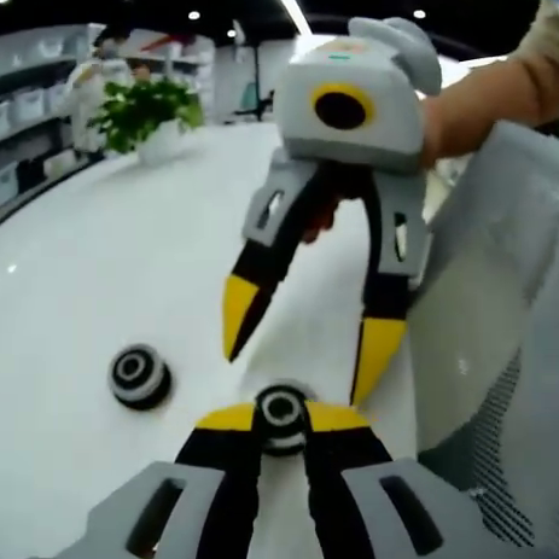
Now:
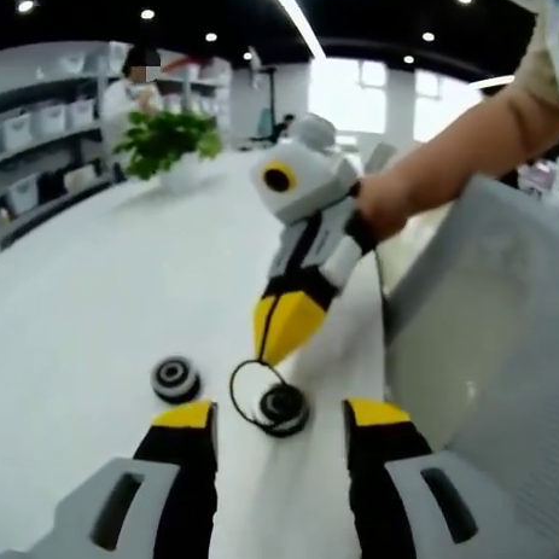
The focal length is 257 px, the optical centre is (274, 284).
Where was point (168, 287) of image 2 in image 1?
[137, 262]
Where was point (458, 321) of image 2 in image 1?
[487, 293]
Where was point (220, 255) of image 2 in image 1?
[198, 222]
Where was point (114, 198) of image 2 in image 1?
[92, 175]
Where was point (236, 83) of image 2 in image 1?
[219, 61]
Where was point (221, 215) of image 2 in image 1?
[201, 182]
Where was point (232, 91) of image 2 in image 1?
[215, 68]
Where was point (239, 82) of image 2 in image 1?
[222, 59]
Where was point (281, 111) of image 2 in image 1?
[266, 87]
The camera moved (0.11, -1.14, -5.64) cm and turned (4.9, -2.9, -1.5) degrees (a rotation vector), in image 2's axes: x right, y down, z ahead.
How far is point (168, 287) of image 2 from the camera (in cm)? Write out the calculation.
Match in image 1: (137, 262)
Lens distortion: too large to triangulate
Estimated depth ≈ 33.3 cm
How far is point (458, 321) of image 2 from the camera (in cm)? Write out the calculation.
Match in image 1: (487, 293)
Lens distortion: too large to triangulate
Estimated depth ≈ 20.3 cm
